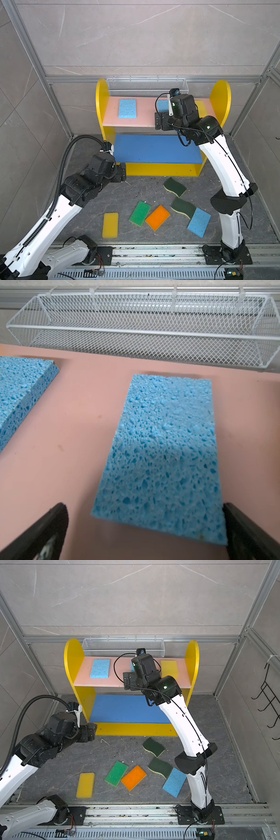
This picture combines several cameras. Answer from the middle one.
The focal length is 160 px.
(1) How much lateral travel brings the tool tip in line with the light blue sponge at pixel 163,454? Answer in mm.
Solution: right: 14
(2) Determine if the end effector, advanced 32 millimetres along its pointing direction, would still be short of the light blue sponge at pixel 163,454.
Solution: no
